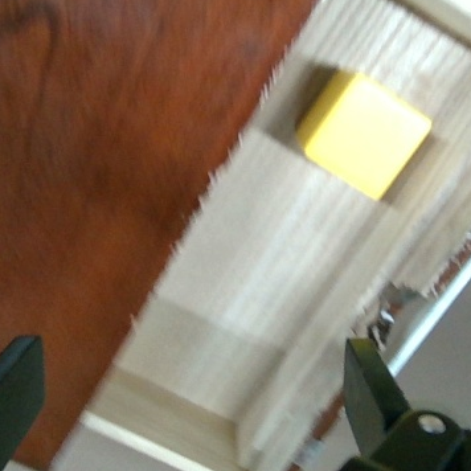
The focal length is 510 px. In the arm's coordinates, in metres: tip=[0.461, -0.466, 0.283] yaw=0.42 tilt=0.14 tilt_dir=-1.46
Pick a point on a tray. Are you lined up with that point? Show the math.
Tray: at (289, 245)
Spot straight below the gripper: (221, 211)
Error right in the picture ~ 0.043 m
Error up in the picture ~ -0.025 m
Picture right, in the arm's axes = (cos(yaw), sin(yaw)) = (cos(0.42), sin(0.42)) = (0.913, 0.408)
Picture up, in the arm's axes = (-sin(yaw), cos(yaw)) = (-0.408, 0.913)
Move = error right * picture right + error up * picture up = 0.043 * (0.913, 0.408) + (-0.025) * (-0.408, 0.913) = (0.049, -0.005) m
Goal = tip + move = (0.461, -0.466) + (0.049, -0.005) = (0.510, -0.471) m
Distance to move = sqrt(0.049**2 + (-0.005)**2) = 0.049 m
Lined up (within 0.02 m)? 0.049 >= 0.02, so no
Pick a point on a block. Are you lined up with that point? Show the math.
Block: at (365, 132)
Spot straight below the gripper: (221, 211)
Error right in the picture ~ 0.077 m
Error up in the picture ~ 0.057 m
Picture right, in the arm's axes = (cos(yaw), sin(yaw)) = (cos(0.42), sin(0.42)) = (0.913, 0.408)
Picture up, in the arm's axes = (-sin(yaw), cos(yaw)) = (-0.408, 0.913)
Move = error right * picture right + error up * picture up = 0.077 * (0.913, 0.408) + 0.057 * (-0.408, 0.913) = (0.047, 0.083) m
Goal = tip + move = (0.461, -0.466) + (0.047, 0.083) = (0.508, -0.383) m
Distance to move = sqrt(0.047**2 + 0.083**2) = 0.095 m
Lined up (within 0.02 m)? 0.095 >= 0.02, so no
